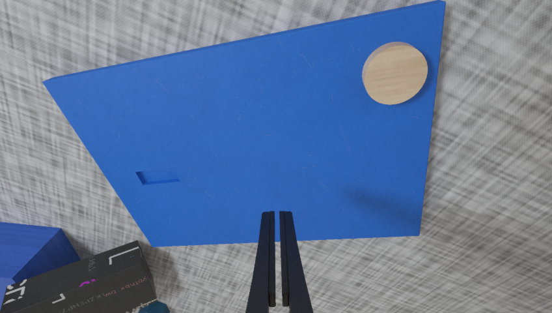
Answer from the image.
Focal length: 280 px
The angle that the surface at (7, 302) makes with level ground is 90 deg.
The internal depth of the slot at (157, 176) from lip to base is 0.3 centimetres.
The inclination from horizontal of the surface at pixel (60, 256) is 90 deg.
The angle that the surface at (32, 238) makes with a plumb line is 0 deg.
